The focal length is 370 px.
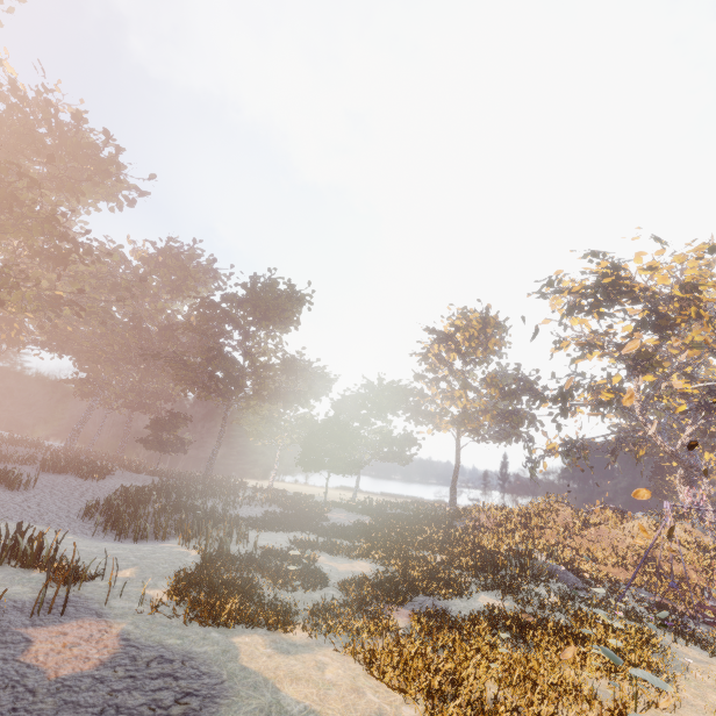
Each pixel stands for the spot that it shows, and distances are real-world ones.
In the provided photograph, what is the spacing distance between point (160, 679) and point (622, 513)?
41832 mm

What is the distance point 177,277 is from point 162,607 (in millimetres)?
56604

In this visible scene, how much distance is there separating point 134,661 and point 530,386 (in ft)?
191

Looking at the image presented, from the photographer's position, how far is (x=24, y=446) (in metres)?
47.8

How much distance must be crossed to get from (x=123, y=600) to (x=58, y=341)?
55.3m

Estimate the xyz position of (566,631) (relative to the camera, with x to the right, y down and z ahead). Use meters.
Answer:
(7.19, 9.45, 12.59)

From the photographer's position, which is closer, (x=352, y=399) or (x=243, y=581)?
(x=243, y=581)

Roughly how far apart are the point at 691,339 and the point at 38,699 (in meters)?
44.1

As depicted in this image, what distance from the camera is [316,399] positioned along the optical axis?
60.9m

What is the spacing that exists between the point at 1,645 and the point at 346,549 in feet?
46.7

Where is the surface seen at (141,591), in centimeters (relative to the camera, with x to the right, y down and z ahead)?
(-674, 728, 1150)

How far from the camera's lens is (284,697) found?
7421mm

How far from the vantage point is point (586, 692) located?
8.92 meters

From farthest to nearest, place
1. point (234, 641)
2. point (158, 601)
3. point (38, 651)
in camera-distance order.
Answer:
point (158, 601)
point (234, 641)
point (38, 651)

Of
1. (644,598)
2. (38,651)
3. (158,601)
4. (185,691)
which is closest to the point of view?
(185,691)

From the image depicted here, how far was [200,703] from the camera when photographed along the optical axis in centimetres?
691

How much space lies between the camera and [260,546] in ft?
58.6

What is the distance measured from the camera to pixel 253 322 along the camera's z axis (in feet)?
149

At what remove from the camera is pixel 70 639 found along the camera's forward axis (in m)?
8.37

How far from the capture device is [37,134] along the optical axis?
105 feet

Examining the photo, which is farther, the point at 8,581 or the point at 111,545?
the point at 111,545

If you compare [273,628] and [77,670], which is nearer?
[77,670]

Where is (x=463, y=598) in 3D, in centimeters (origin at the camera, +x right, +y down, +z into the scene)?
(443, 1012, 1543)
